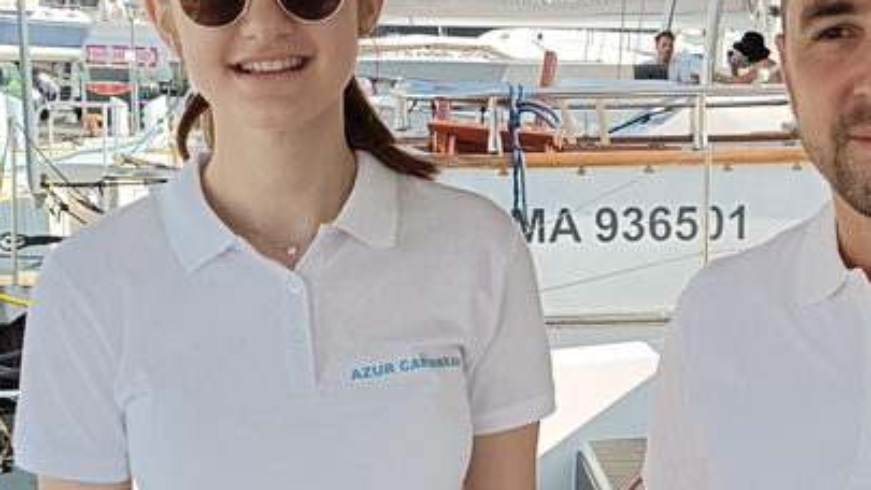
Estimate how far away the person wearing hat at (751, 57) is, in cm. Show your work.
Edges: (714, 77), (779, 77)
True size: about 34.8 cm
Size in the image = 779 - 714 = 65 px
Focal length: about 1330 px
Distance from the camera = focal length * true size / size in the image = 1330 * 34.8 / 65 = 712.1 cm
